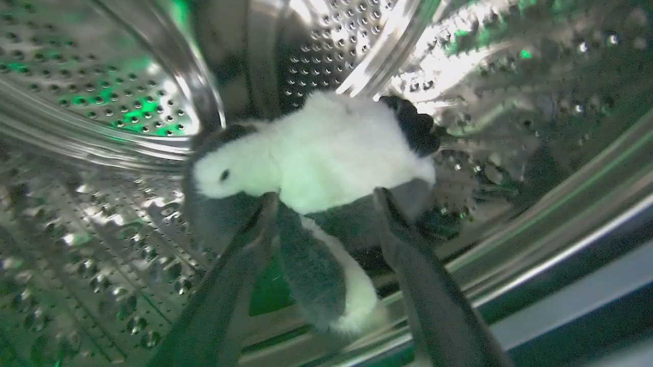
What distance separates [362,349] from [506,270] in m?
0.071

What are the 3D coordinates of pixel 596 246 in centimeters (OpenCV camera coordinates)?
(9.8, 2.5, 8.4)

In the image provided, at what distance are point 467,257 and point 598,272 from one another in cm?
4.5

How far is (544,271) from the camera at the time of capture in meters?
0.091

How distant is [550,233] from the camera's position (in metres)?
0.097

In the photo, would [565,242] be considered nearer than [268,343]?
Yes

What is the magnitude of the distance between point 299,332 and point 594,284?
0.402 ft

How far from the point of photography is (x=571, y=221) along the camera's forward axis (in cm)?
9.4

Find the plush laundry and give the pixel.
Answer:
[326, 148]

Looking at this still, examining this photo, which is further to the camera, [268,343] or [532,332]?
[268,343]

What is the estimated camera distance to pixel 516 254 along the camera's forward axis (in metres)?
0.102

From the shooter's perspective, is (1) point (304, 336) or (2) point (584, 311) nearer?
(2) point (584, 311)

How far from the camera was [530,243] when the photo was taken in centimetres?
10.1

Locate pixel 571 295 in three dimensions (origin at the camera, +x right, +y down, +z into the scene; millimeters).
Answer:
(89, 42, 84)

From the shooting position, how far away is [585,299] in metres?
0.081

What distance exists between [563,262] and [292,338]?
121 mm

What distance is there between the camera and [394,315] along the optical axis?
0.113 m

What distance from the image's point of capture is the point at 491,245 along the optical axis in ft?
0.370
